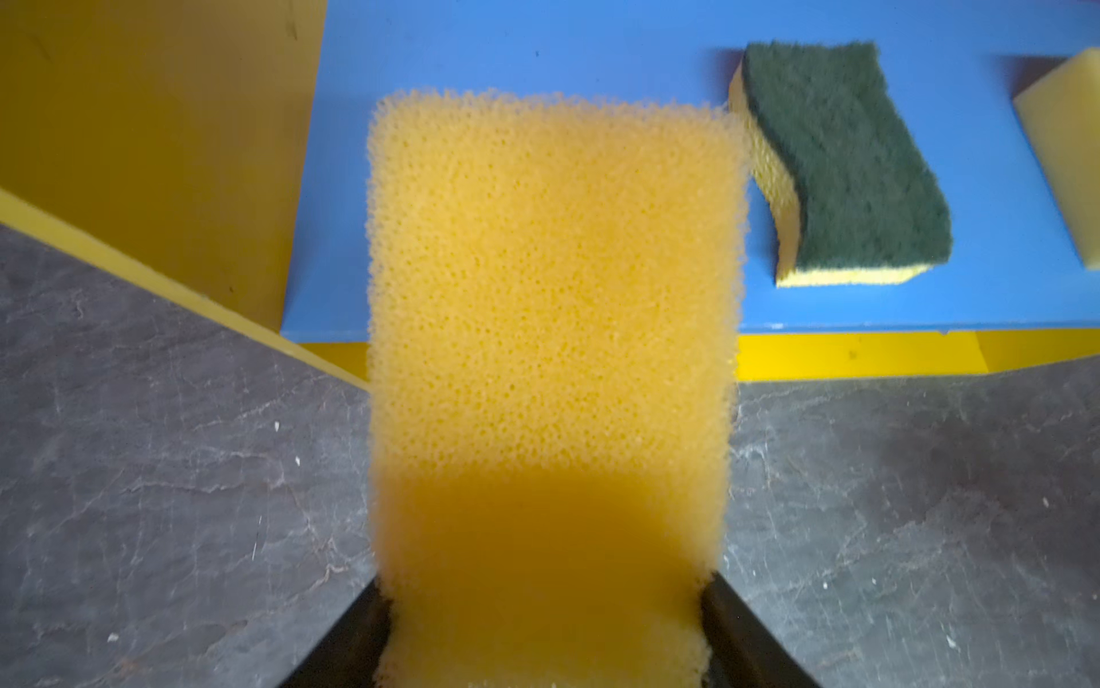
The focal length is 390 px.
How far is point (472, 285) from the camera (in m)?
0.073
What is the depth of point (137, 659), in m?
0.240
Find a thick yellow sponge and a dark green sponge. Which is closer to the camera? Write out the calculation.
Thick yellow sponge: pixel (556, 223), depth ~ 7.1 cm
Dark green sponge: pixel (876, 218), depth ~ 16.4 cm
Depths: 7.1 < 16.4
Answer: thick yellow sponge
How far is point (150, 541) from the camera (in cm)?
25.6
